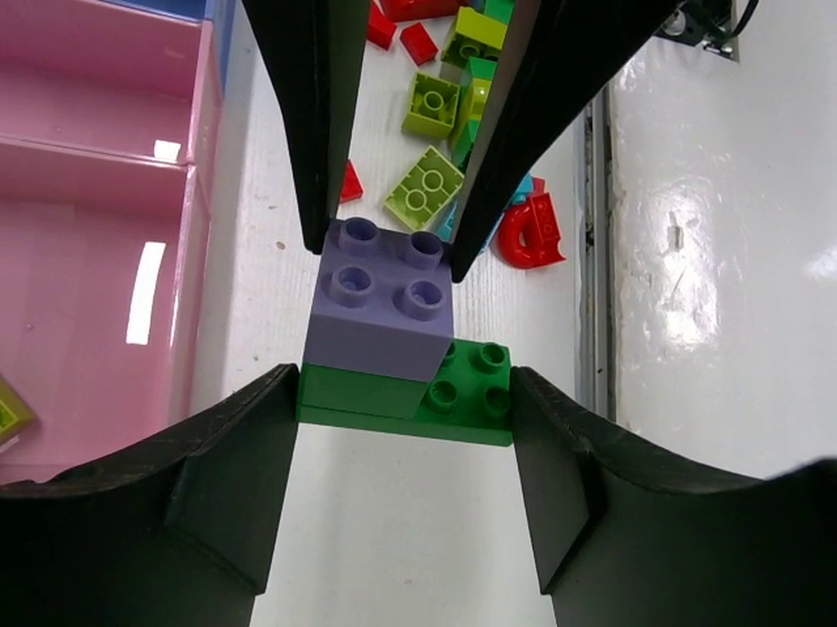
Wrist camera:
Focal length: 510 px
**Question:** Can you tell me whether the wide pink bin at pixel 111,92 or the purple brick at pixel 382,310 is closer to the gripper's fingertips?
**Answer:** the purple brick

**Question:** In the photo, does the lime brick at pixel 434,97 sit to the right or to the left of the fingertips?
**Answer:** right

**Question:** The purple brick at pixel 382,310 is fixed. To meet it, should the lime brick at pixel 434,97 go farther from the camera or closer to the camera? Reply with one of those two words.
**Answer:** closer

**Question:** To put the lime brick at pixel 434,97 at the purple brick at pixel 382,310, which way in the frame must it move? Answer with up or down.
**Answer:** down

